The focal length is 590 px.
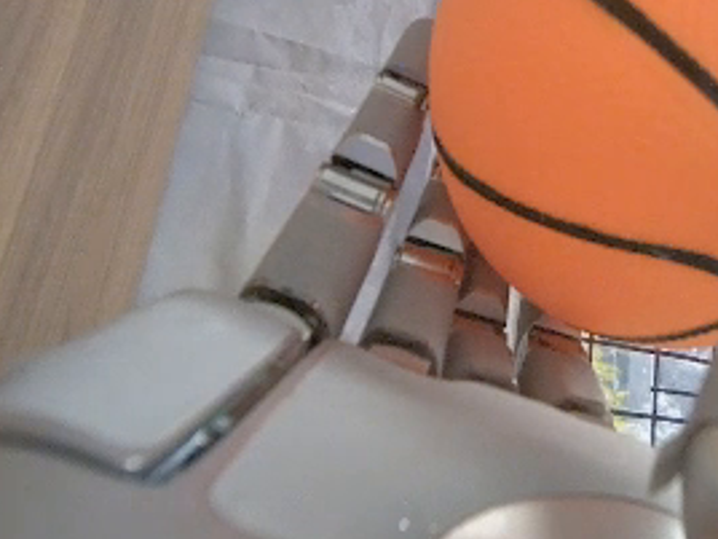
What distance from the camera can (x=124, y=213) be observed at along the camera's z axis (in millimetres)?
478

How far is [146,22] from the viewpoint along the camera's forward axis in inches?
18.09

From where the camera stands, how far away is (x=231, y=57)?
57.1 centimetres

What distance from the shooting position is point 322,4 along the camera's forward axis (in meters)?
0.579

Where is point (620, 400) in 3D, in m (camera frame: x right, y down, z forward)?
(0.235, 0.113, 0.504)

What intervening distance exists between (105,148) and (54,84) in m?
0.067

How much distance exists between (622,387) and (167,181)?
0.418m

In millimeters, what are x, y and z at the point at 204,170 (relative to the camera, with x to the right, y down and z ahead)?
(-115, -76, 550)

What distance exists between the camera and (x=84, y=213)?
423 mm

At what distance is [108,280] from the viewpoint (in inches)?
18.41

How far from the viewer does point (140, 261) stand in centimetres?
51.7

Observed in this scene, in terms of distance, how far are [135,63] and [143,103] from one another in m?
0.029

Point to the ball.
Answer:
[660, 60]

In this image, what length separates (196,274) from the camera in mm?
533
